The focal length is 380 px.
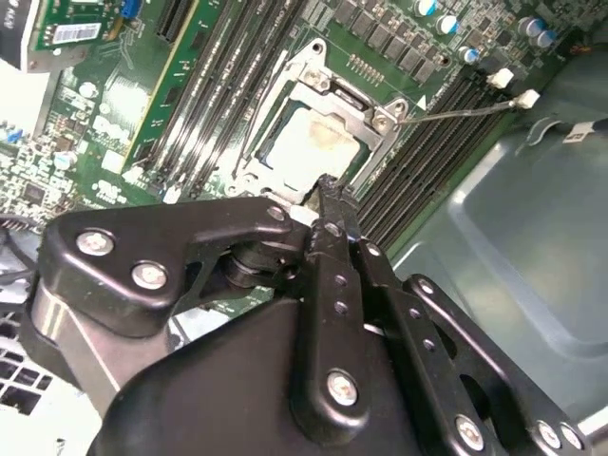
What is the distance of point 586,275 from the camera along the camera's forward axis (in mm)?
148

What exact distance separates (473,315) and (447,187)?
8.7 cm

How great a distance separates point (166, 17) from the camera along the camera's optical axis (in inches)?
6.95

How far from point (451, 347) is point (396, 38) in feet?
0.504

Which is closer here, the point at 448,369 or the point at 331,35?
the point at 448,369

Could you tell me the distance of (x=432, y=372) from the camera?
0.245 feet

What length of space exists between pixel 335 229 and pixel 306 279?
35 mm

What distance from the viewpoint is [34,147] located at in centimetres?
21.5

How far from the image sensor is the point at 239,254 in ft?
0.349

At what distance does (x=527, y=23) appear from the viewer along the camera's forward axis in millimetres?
189

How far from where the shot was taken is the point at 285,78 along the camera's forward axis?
0.200 meters

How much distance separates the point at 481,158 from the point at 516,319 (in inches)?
4.22

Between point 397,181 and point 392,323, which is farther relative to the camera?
point 397,181

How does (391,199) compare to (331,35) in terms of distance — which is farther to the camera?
(391,199)

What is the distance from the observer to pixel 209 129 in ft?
0.692

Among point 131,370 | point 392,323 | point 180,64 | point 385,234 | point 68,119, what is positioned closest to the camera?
point 131,370

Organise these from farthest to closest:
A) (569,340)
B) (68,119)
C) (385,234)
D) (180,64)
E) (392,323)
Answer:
(385,234) → (68,119) → (180,64) → (569,340) → (392,323)

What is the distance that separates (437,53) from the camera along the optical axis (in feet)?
0.649

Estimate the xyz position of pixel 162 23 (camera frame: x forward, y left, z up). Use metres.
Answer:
(0.178, 0.066, 0.097)

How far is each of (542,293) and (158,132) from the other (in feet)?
0.660

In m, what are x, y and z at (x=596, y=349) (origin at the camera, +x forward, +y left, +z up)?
(0.130, -0.102, -0.043)

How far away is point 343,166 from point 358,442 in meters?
0.174

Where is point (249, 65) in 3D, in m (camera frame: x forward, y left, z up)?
(0.196, 0.028, 0.084)
